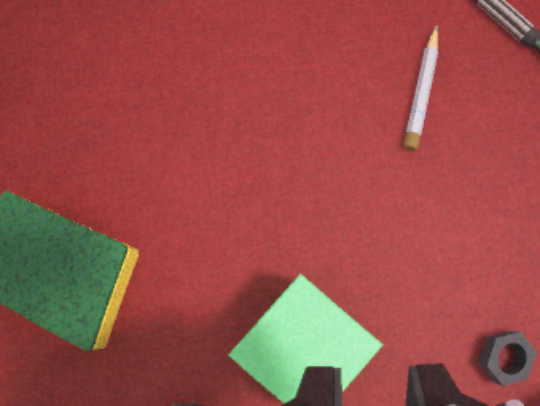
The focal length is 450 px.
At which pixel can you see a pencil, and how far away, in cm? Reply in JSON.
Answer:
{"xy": [421, 94], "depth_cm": 29.4}

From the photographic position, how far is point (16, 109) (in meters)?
0.33

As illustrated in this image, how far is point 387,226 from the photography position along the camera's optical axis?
0.931 ft

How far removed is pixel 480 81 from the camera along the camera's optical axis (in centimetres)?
30.5

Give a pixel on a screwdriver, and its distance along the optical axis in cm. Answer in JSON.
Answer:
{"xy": [528, 35], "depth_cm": 29.7}

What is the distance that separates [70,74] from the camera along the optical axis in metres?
0.33

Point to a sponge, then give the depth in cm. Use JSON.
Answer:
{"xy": [54, 271], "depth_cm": 26.5}

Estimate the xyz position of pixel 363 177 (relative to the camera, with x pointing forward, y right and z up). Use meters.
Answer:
(0.293, 0.062, 0.017)

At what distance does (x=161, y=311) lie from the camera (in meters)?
0.28

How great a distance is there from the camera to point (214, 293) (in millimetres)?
281

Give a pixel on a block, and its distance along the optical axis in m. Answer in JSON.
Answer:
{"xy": [303, 341], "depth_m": 0.217}

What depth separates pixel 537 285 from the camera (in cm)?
26.7

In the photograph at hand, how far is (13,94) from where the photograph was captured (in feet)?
1.08

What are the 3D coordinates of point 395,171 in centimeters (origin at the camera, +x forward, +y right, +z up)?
(29.2, 8.4, 2.2)

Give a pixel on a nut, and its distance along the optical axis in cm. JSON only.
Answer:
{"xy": [518, 363], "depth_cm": 24.9}
